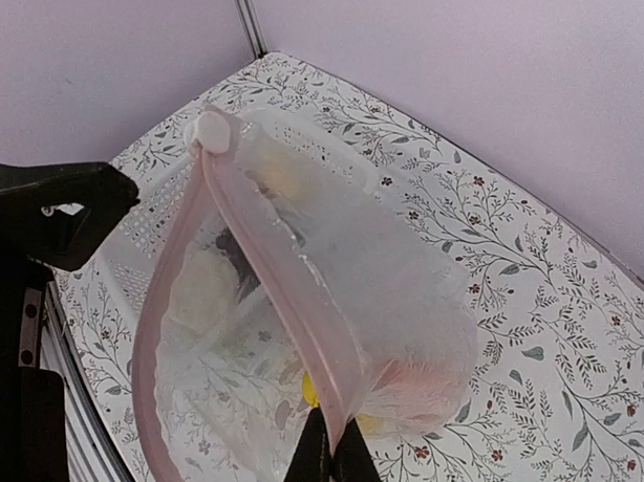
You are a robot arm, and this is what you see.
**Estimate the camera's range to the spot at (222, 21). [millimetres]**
730 mm

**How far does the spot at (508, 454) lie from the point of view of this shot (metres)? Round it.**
0.32 m

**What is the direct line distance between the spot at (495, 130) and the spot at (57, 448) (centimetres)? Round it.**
59 cm

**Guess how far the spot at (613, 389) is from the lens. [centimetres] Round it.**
33 cm

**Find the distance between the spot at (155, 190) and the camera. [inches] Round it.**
24 in

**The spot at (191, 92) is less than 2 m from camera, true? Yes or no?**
yes

